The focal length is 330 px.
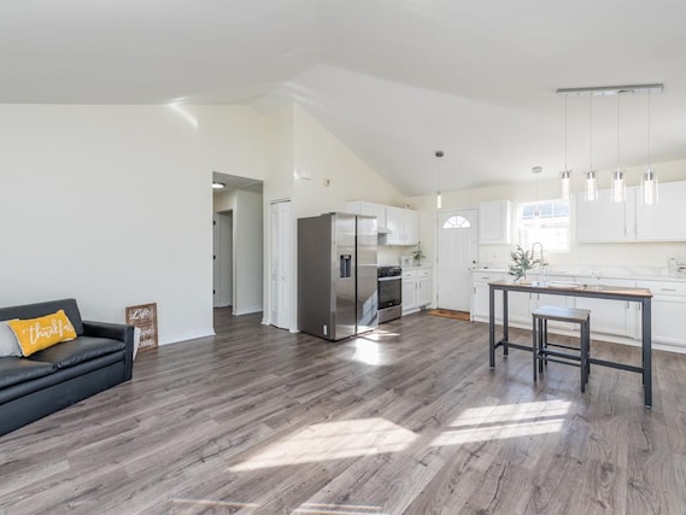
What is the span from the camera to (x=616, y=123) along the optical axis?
167 inches

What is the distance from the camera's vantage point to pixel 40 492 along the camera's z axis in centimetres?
173

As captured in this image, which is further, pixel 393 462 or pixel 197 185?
pixel 197 185

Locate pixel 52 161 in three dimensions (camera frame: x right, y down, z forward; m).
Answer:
(-3.27, -1.08, 3.49)

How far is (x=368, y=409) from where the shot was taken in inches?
109

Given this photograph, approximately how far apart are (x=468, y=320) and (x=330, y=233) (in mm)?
3280

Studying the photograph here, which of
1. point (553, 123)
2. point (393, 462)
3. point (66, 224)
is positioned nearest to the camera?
point (393, 462)

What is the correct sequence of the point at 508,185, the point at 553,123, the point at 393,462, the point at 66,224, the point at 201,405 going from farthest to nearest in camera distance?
1. the point at 508,185
2. the point at 553,123
3. the point at 66,224
4. the point at 201,405
5. the point at 393,462

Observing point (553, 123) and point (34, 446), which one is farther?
point (553, 123)

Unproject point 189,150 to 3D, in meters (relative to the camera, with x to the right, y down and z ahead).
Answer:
(-2.27, -1.58, 4.69)

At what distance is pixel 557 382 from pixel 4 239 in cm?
585

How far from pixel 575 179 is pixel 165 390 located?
6.58m

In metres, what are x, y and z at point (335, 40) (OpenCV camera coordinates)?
(-0.09, -2.34, 3.51)

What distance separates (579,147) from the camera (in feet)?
16.2

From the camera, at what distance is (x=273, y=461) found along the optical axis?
2.06 metres

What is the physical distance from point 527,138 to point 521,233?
1.97 meters

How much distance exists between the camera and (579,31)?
2614 mm

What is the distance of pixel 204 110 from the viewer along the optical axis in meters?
4.85

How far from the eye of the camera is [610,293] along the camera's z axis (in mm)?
3180

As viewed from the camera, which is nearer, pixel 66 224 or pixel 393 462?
pixel 393 462

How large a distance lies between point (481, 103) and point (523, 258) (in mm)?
2083

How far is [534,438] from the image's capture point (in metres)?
2.40

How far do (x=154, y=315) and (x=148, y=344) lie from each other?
386mm
